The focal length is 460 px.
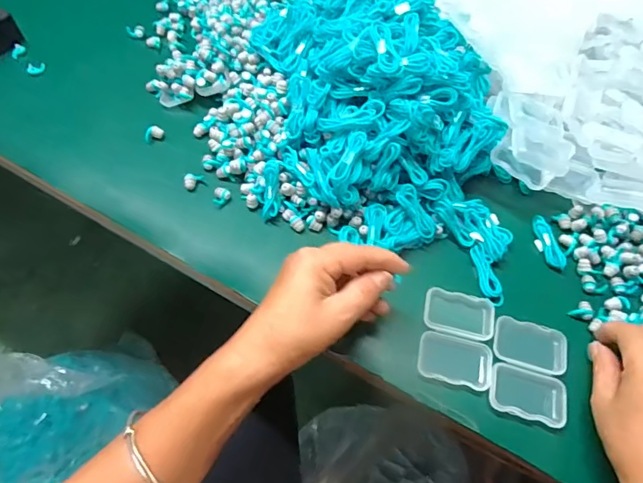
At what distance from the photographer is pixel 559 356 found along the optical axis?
14.44 inches

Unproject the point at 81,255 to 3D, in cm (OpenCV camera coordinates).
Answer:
(-66.4, 3.8, 126.5)

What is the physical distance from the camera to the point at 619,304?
38.6cm

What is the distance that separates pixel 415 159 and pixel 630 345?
21.4 centimetres

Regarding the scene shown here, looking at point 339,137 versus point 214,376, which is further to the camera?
point 339,137

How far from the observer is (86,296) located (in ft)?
3.960

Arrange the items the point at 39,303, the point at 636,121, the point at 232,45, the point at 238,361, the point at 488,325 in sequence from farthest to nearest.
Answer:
the point at 39,303
the point at 232,45
the point at 636,121
the point at 488,325
the point at 238,361

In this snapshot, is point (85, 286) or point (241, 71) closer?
point (241, 71)

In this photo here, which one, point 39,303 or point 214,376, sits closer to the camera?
point 214,376

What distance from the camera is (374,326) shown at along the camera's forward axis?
0.373 metres

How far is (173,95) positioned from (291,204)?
186 mm

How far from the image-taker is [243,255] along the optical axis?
0.408 m

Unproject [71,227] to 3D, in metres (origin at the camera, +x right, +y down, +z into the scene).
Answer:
(-0.709, -0.039, 1.295)

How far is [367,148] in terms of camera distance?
1.268 ft

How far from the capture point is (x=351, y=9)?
0.451 meters

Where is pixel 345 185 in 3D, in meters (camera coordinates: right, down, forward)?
(0.020, -0.048, 0.391)

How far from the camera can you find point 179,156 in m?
0.456

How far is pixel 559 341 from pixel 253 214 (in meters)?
0.282

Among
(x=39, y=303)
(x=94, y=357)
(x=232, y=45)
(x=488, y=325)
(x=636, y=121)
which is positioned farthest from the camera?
(x=39, y=303)

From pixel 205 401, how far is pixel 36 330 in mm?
1060

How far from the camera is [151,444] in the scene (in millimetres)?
279

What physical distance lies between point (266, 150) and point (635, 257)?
0.344 meters

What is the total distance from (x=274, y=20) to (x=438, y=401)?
0.381m
